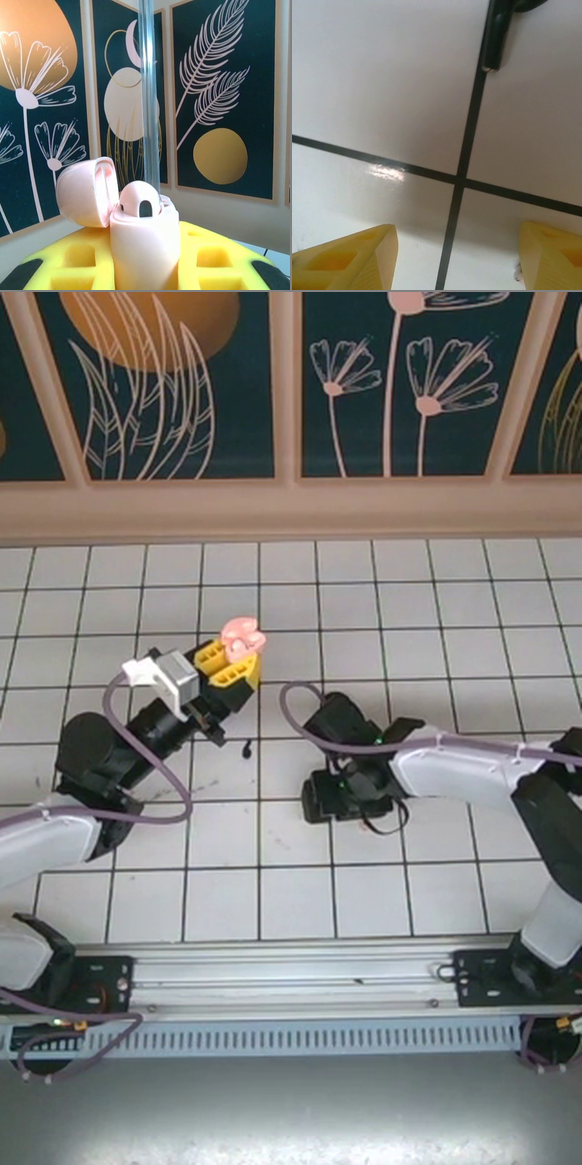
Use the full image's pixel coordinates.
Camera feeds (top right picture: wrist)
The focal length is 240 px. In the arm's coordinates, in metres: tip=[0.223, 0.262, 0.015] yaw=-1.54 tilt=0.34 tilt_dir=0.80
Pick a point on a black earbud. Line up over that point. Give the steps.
Black earbud: at (495, 36)
Spot straight below the gripper: (459, 228)
Error right in the picture ≈ 0.013 m
Error up in the picture ≈ 0.071 m
Picture right, in the arm's axes = (cos(yaw), sin(yaw)) = (cos(-1.54), sin(-1.54)) = (0.031, -1.000)
Picture up, in the arm's axes = (-sin(yaw), cos(yaw)) = (1.000, 0.031)
Move = error right × picture right + error up × picture up = 0.013 × (0.031, -1.000) + 0.071 × (1.000, 0.031) = (0.071, -0.011) m
Goal = tip + move = (0.223, 0.262) + (0.071, -0.011) = (0.294, 0.251) m
Length of the move = √(0.071² + (-0.011)²) = 0.072 m
Lined up to begin with (within 0.02 m)? 0.072 ≥ 0.02, so no
